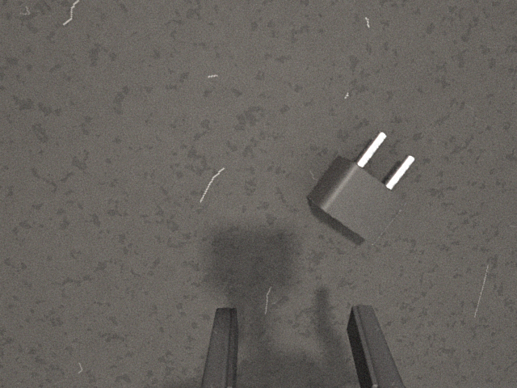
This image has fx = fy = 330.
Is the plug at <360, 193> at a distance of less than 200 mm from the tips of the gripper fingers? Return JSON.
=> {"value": true}
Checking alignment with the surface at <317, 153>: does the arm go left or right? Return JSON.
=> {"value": "right"}
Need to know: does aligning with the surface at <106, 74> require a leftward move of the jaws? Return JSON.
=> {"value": true}
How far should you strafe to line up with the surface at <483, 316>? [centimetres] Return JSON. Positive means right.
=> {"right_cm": 12.7}
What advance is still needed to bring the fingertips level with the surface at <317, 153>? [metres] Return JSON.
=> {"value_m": 0.074}
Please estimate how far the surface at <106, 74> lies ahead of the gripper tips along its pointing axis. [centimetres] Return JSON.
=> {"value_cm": 7.4}
